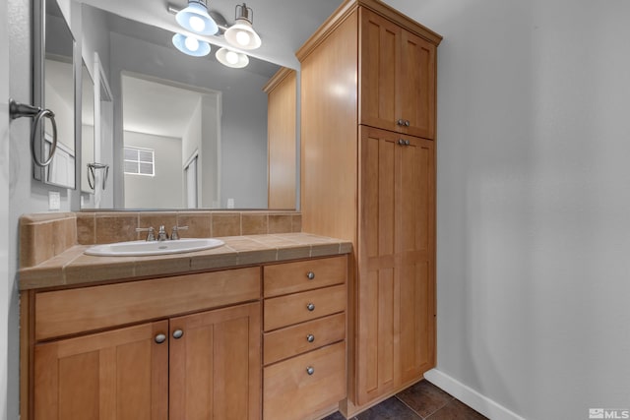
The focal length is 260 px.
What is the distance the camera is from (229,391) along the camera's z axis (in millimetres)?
1061

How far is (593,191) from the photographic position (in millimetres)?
1051

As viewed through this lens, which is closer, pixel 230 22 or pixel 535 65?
pixel 535 65

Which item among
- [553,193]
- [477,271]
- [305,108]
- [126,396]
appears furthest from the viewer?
[305,108]

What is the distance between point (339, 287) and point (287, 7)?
1946 mm

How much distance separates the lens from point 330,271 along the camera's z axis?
1331 mm

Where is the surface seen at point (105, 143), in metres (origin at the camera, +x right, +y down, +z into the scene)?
(-1.10, -0.35, 1.36)

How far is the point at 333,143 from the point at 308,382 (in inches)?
49.8

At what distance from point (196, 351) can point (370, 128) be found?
1.28 m

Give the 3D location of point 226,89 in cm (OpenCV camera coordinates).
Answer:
(-58, -79, 169)

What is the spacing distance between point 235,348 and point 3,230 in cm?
82

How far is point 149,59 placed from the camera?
1.45 metres

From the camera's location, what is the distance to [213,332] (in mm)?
1027

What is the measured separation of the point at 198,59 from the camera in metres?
1.57

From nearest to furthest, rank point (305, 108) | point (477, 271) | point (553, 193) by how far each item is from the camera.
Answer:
1. point (553, 193)
2. point (477, 271)
3. point (305, 108)

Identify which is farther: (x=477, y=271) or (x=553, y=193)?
(x=477, y=271)

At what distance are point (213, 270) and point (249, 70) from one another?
1.37 metres

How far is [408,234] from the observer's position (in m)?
1.52

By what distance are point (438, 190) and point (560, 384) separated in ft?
3.51

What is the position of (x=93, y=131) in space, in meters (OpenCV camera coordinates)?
(-1.12, -0.40, 1.31)

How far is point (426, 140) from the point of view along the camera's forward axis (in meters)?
1.60

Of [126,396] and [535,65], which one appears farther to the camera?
[535,65]

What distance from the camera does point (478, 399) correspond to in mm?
1403
